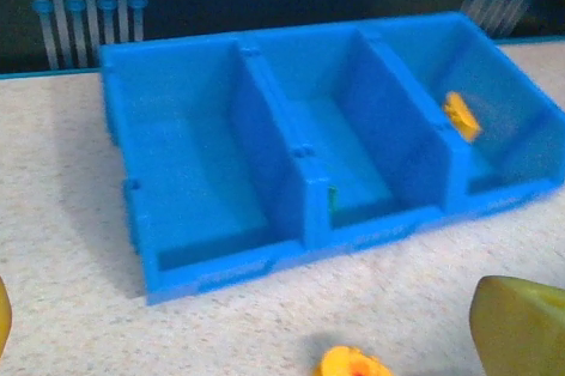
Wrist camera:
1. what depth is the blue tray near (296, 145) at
413 millimeters.
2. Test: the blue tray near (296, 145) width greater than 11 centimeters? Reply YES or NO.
YES.
